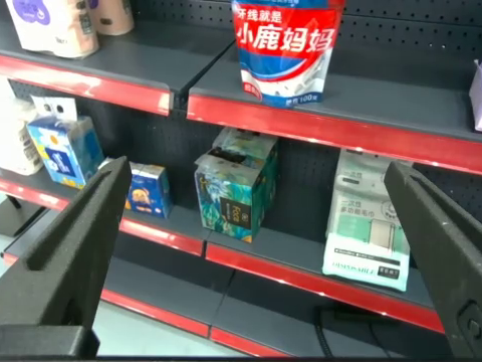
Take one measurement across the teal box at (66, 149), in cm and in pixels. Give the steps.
Real span ≈ 14.6 cm
Endpoints: (43, 161), (95, 136)
Span in the image = √((95 − 43)² + (161 − 136)²) = 58 px
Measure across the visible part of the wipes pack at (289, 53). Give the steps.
Real span ≈ 12.7 cm
Endpoints: (239, 53), (330, 53)
Span in the image = 330 − 239 = 91 px
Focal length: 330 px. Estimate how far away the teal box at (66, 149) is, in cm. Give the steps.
Depth = focal length × real span ÷ span in the image = 330 × 14.6 ÷ 58 = 83.1 cm
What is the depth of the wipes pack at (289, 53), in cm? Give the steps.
Depth = focal length × real span ÷ span in the image = 330 × 12.7 ÷ 91 = 46.1 cm
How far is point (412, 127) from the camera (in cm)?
43.9
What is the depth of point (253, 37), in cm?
44.5
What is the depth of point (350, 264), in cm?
69.3
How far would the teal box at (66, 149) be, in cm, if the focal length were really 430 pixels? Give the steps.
Depth = focal length × real span ÷ span in the image = 430 × 14.6 ÷ 58 = 108.2 cm
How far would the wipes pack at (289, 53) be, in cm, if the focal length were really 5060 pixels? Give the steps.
Depth = focal length × real span ÷ span in the image = 5060 × 12.7 ÷ 91 = 706.2 cm
